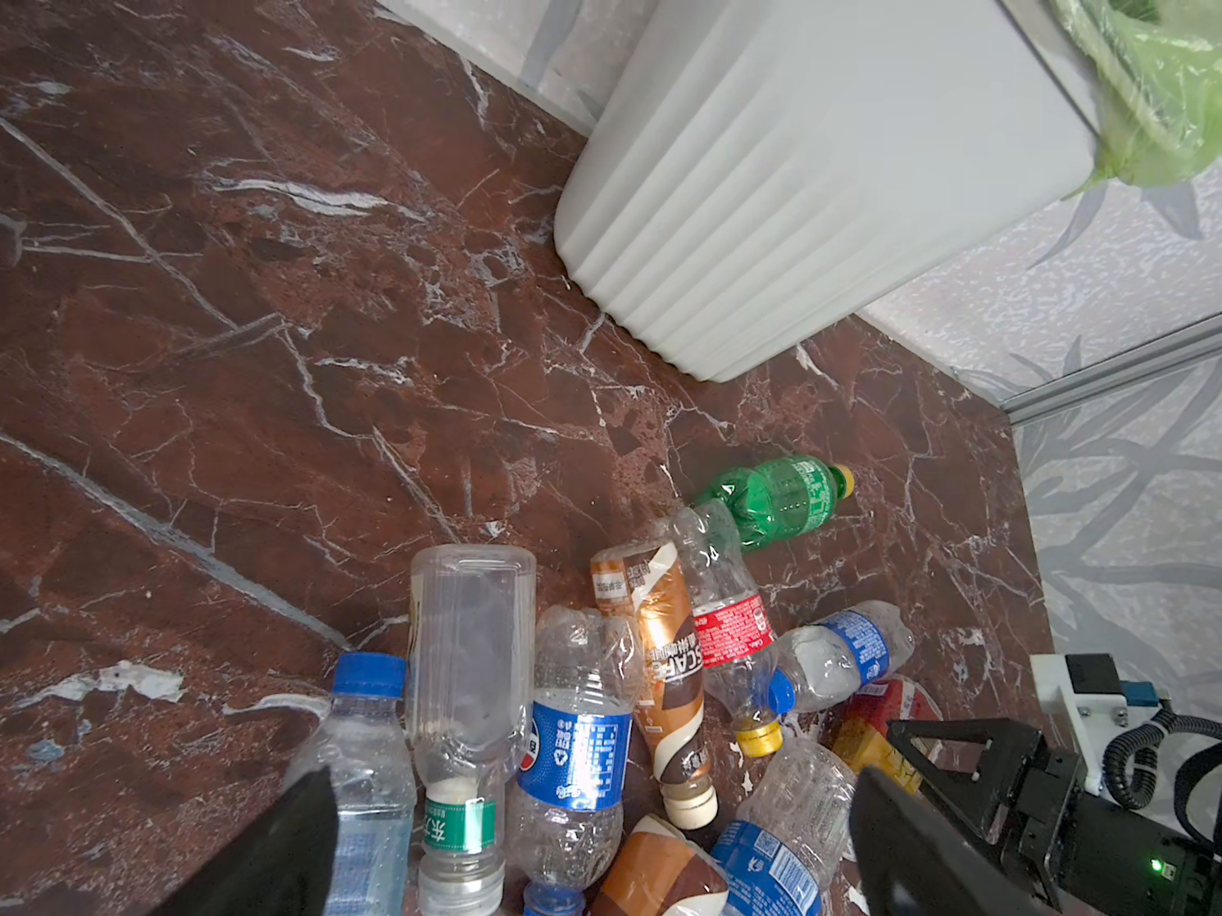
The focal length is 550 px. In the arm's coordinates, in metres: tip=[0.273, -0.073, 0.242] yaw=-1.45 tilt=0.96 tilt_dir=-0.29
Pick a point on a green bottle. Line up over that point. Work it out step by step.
Green bottle: at (784, 496)
Where the gripper would land: (380, 760)
Gap right in the picture ≈ 0.265 m
Gap up in the picture ≈ 0.161 m
Picture right, in the arm's axes = (cos(yaw), sin(yaw)) = (cos(-1.45), sin(-1.45)) = (0.121, -0.993)
Picture up, in the arm's axes = (-sin(yaw), cos(yaw)) = (0.993, 0.121)
Move = gap right × picture right + gap up × picture up = 0.265 × (0.121, -0.993) + 0.161 × (0.993, 0.121) = (0.192, -0.244) m
Target = tip + move = (0.273, -0.073) + (0.192, -0.244) = (0.465, -0.317) m
Distance to move = √(0.192² + (-0.244)²) = 0.310 m
Lined up before the move (within 0.02 m)? 0.310 ≥ 0.02, so no
